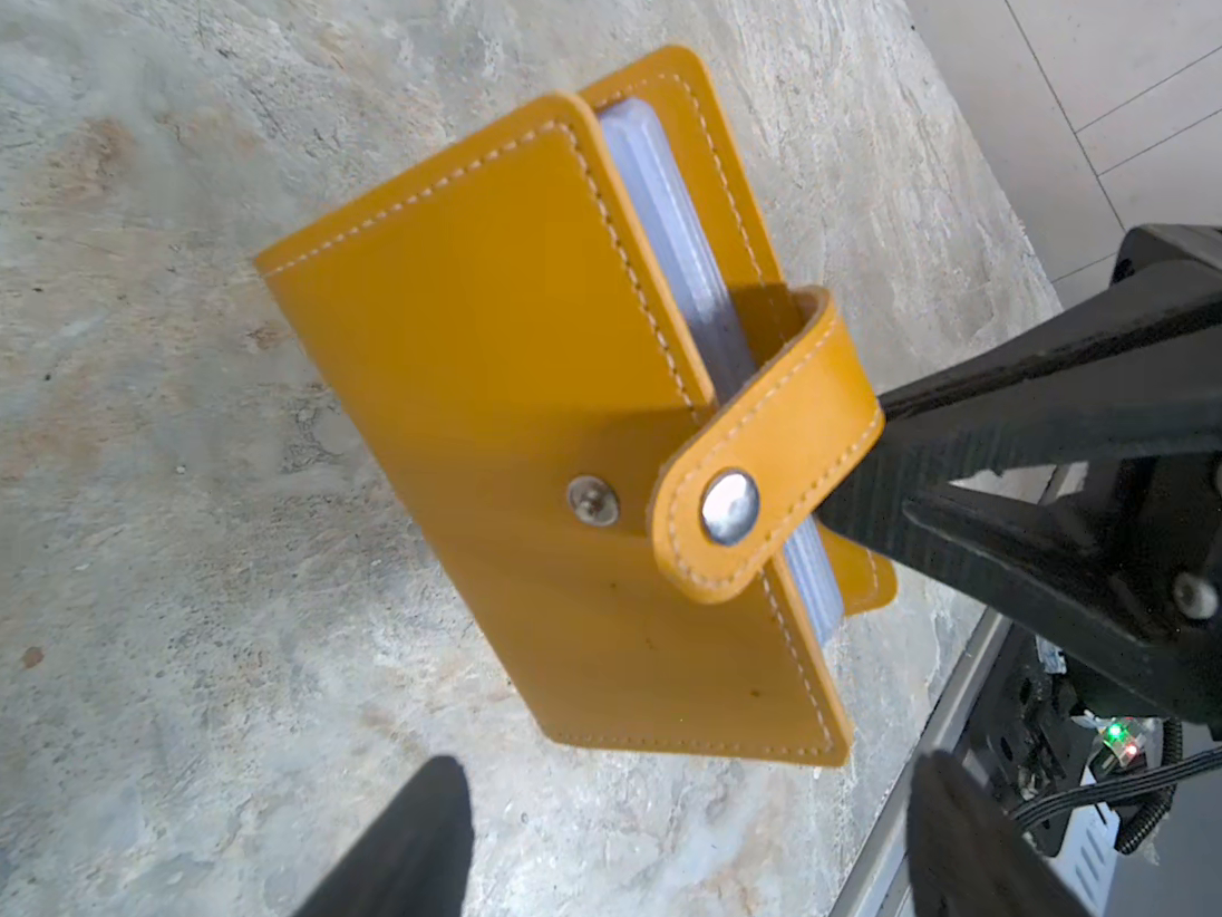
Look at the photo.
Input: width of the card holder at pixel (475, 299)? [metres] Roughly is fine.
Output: 0.08 m.
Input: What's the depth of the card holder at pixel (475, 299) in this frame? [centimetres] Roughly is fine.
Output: 10 cm.
